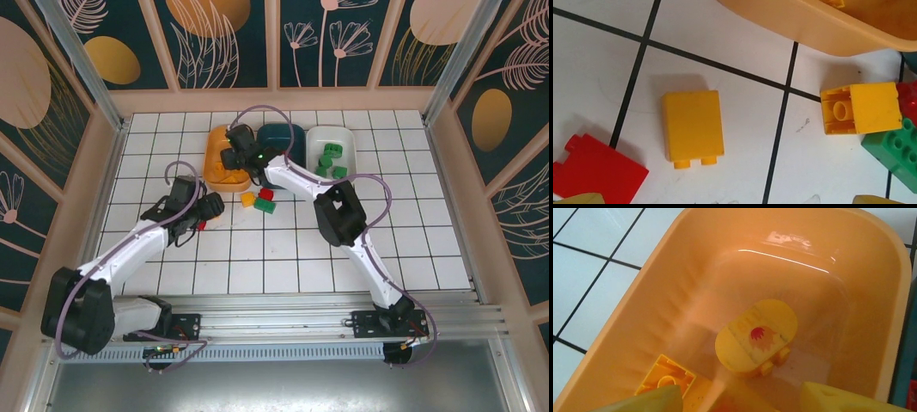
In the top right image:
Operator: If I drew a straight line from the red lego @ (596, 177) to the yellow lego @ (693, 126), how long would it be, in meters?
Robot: 0.055 meters
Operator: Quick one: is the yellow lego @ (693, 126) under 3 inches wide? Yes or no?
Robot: yes
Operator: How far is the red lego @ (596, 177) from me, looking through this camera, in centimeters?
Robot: 15.5 centimeters
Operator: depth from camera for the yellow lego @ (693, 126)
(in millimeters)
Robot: 175 millimeters
